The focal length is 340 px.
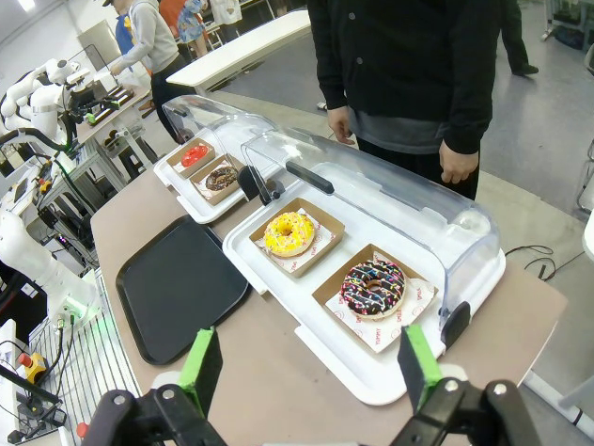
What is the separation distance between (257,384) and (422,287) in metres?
0.280

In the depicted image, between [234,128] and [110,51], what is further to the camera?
[110,51]

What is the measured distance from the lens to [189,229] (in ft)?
2.552

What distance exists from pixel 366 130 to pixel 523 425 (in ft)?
2.734

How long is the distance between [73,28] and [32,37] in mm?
676

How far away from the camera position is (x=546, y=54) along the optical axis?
225.8 cm

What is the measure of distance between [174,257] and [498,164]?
5.542 ft

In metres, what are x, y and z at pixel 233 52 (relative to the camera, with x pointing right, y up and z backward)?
(-0.327, 0.885, -1.591)

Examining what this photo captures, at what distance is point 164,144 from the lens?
308.6 centimetres

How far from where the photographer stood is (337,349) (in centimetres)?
45.8

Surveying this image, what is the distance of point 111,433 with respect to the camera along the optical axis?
7.2cm

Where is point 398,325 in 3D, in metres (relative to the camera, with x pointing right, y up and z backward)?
(0.142, -0.143, -0.448)

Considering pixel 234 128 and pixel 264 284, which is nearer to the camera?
pixel 264 284

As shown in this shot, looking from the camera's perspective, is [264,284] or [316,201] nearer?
[264,284]

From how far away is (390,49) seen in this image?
60.4 cm

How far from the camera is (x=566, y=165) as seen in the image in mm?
1438

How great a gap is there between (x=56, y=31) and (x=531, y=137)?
5.749m

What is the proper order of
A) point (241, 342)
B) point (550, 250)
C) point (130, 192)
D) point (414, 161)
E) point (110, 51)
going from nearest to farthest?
point (241, 342) → point (414, 161) → point (130, 192) → point (550, 250) → point (110, 51)

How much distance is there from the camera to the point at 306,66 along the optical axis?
11.484 ft

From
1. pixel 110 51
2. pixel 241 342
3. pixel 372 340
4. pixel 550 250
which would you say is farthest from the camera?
pixel 110 51

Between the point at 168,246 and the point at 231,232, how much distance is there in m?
0.192

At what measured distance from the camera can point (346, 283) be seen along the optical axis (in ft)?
1.607

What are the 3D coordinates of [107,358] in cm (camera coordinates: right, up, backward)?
(-50.1, -35.7, -75.1)
